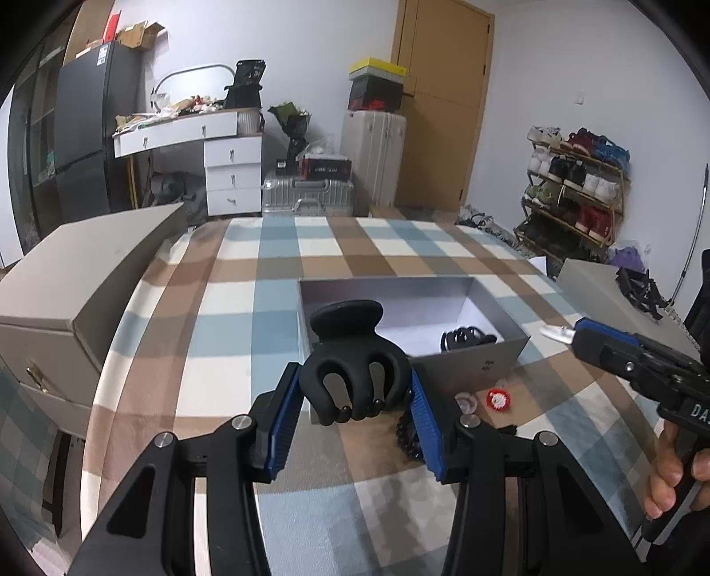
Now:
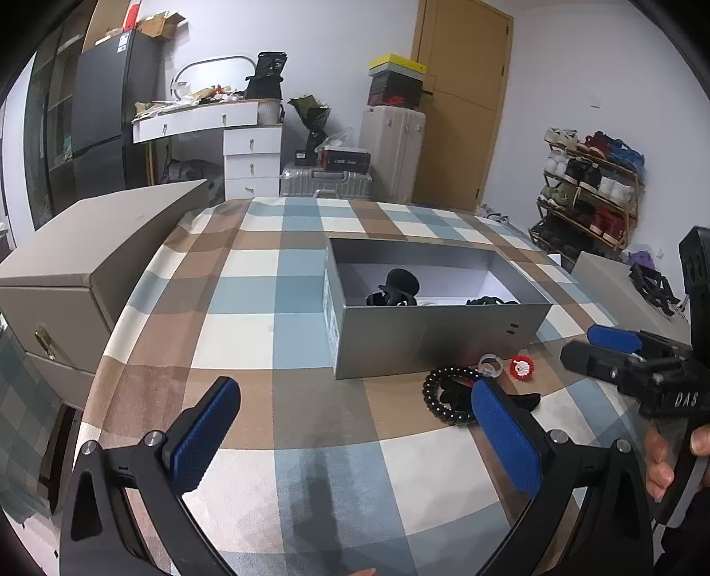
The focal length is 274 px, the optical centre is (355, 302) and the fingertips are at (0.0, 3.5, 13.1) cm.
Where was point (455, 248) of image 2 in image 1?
[430, 279]
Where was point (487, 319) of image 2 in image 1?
[460, 360]
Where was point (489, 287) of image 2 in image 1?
[467, 314]
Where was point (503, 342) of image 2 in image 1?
[479, 376]
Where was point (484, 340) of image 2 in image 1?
[460, 378]
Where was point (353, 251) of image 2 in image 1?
[322, 291]
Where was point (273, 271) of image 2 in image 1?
[250, 306]
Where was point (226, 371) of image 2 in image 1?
[209, 418]
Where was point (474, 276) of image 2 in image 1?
[451, 304]
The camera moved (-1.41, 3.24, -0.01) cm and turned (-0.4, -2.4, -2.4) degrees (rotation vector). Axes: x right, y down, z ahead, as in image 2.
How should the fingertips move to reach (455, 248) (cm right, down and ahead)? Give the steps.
Same point in image 1: (430, 279)
Lens distortion: too large to triangulate
Depth by eye ≈ 25.3 cm
Right of the camera ≈ 9.7 cm
Down from the camera ≈ -5.4 cm
Offset = (right, down, depth) − fingertips = (9.7, -5.4, 25.3) − (0.0, 3.5, 13.1) = (9.7, -8.9, 12.2) cm
Would the fingertips close on that exact spot? no
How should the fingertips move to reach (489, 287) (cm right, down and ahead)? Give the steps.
Same point in image 1: (467, 314)
Lens distortion: too large to triangulate
Depth by eye ≈ 27.7 cm
Right of the camera ≈ 14.7 cm
Down from the camera ≈ -1.7 cm
Offset = (right, down, depth) − fingertips = (14.7, -1.7, 27.7) − (0.0, 3.5, 13.1) = (14.7, -5.2, 14.6) cm
Would the fingertips close on that exact spot? no
